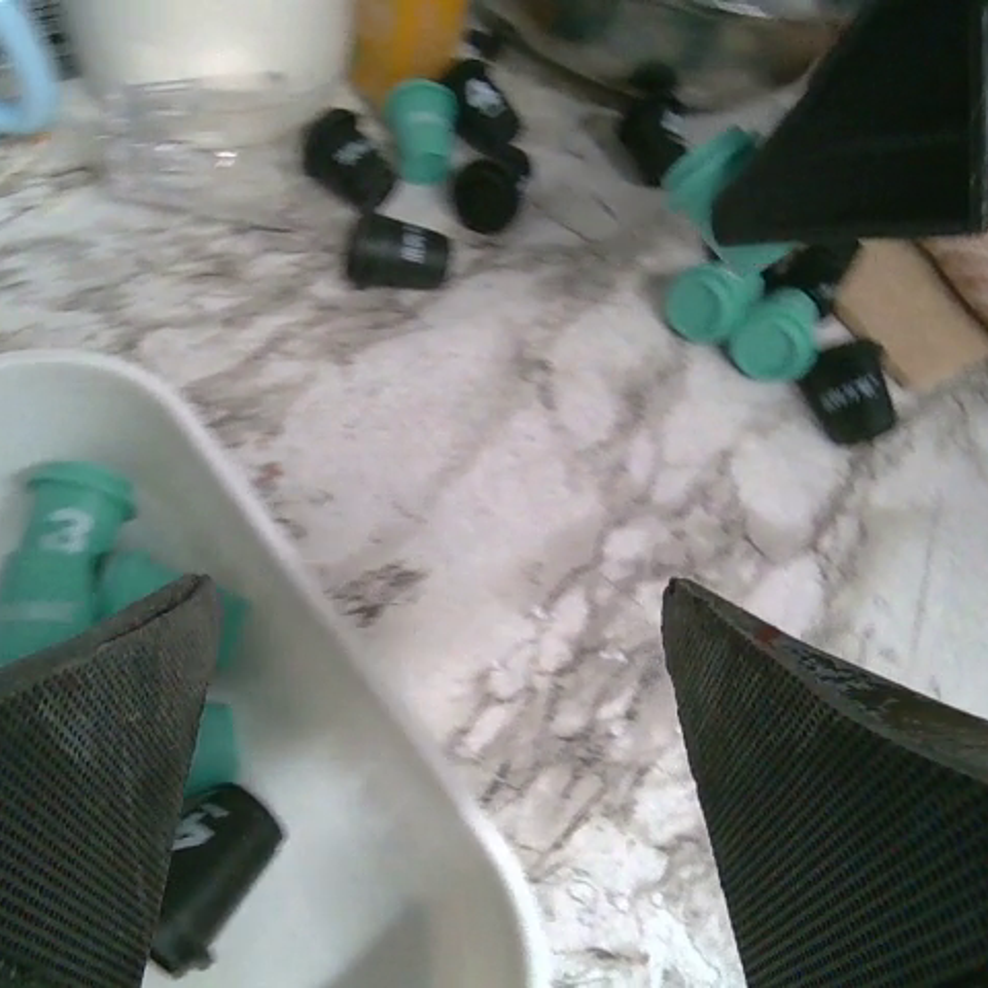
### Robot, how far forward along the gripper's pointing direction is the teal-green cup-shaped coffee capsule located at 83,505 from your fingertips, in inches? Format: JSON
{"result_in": 3.1}

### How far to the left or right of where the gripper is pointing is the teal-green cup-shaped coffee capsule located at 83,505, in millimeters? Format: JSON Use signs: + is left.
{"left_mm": 109}

